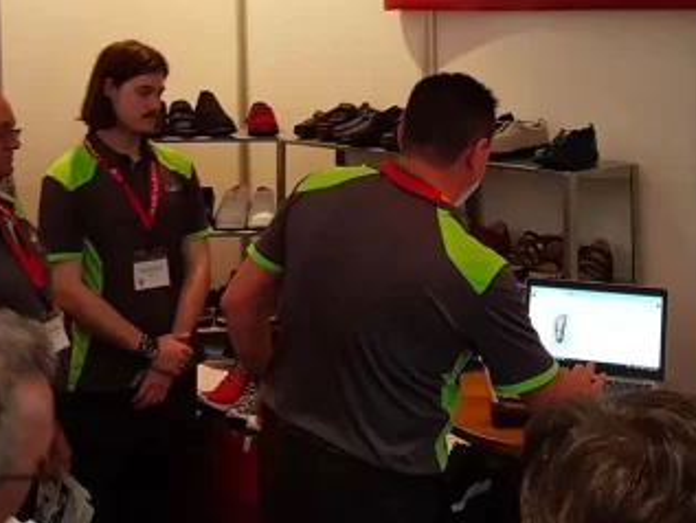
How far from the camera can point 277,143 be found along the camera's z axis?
4769 millimetres

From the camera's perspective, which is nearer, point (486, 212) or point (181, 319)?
point (181, 319)

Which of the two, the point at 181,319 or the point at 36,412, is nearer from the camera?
the point at 36,412

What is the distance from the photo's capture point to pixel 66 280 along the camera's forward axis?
126 inches

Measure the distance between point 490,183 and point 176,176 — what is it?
1268mm

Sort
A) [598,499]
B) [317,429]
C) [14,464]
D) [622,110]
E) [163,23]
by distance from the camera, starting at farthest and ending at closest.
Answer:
[163,23] → [622,110] → [317,429] → [14,464] → [598,499]

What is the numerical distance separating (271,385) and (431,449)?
1.14 ft

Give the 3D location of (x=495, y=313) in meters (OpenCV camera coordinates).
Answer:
(0.25, 0.09, 2.41)

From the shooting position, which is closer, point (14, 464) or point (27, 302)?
point (14, 464)

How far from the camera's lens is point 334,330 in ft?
8.20

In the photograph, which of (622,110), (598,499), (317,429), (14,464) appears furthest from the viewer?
(622,110)

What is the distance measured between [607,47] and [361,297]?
1.73 m

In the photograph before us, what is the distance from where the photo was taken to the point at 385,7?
4.59 m

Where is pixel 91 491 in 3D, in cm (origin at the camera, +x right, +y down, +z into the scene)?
(-59, 53, 332)

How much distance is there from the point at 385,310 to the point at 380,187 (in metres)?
0.22

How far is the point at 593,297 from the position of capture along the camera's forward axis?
3.74 m

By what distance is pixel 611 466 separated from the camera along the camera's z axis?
0.90m

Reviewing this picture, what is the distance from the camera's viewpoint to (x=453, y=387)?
8.31 feet

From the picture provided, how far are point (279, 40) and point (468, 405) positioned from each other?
2.00 m

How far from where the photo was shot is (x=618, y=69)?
389 cm

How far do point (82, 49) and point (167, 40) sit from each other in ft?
1.53

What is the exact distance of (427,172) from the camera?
2518mm

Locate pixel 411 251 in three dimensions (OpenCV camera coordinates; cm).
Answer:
(11, -2, 242)
